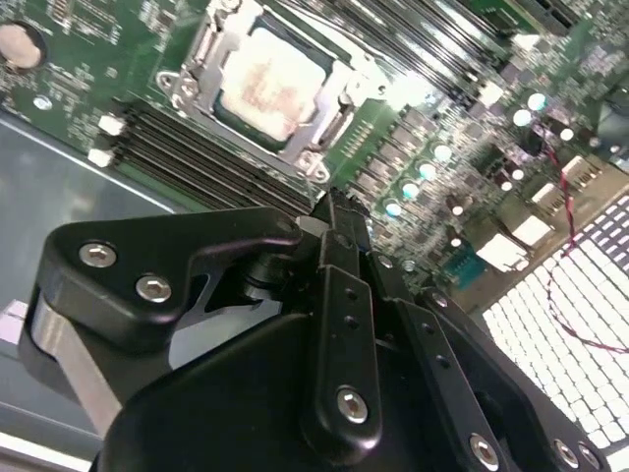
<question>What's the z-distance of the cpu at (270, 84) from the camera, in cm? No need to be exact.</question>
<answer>~19 centimetres</answer>
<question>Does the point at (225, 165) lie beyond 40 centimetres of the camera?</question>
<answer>No</answer>
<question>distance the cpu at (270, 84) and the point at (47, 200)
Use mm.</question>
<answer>~151 millimetres</answer>
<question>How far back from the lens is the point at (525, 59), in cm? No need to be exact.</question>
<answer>~19 centimetres</answer>
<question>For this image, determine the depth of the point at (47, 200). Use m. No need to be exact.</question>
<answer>~0.23 metres</answer>
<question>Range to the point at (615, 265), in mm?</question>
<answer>~169 millimetres</answer>
